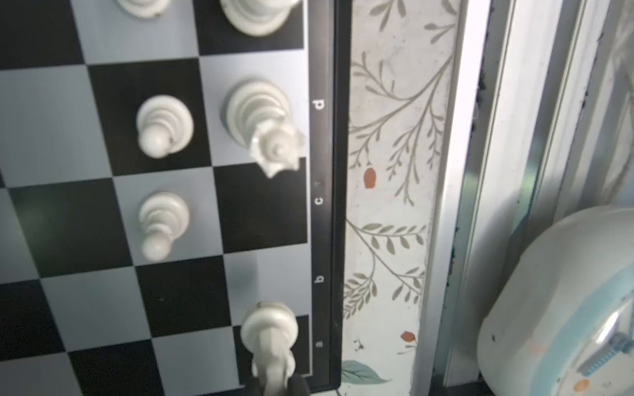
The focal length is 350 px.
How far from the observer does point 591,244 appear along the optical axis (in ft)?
0.507

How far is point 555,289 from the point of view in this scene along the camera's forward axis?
0.154 metres

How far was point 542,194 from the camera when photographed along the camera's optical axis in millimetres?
174

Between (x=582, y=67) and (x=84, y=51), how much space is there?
0.598ft

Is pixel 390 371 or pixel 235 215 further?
pixel 390 371

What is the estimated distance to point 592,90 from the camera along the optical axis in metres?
0.159

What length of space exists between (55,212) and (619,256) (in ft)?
0.674

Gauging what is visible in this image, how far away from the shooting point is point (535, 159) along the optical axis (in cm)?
16.6

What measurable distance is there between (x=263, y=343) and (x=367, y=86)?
9.2 centimetres

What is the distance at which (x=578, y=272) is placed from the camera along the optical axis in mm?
151

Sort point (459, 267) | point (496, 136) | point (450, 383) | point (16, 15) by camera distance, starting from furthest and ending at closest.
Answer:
point (450, 383) → point (459, 267) → point (496, 136) → point (16, 15)

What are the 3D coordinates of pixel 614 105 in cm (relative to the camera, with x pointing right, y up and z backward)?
(12.3, 3.7, -16.4)

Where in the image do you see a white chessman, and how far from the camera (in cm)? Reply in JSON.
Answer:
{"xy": [269, 328], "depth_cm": 10.3}

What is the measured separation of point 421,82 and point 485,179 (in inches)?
2.10

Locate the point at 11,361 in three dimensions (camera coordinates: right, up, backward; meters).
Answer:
(-0.116, -0.058, -0.118)

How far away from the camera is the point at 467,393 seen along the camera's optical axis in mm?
204

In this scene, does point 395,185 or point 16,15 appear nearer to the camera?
point 16,15

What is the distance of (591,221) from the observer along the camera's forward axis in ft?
0.530
